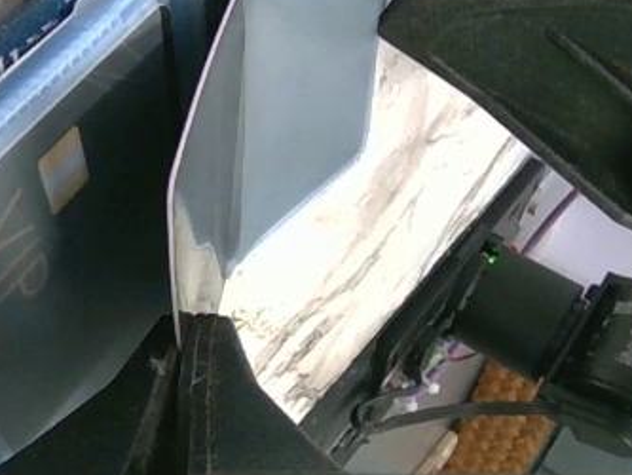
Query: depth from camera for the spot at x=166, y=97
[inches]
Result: 5.1 in
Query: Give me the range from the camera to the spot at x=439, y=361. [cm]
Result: 54.4 cm
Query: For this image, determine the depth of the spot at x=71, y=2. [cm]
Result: 11.0 cm
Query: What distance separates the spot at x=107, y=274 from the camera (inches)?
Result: 5.1 in
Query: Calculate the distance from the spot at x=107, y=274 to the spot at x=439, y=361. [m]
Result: 0.435 m
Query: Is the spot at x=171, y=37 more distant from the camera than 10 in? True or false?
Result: False
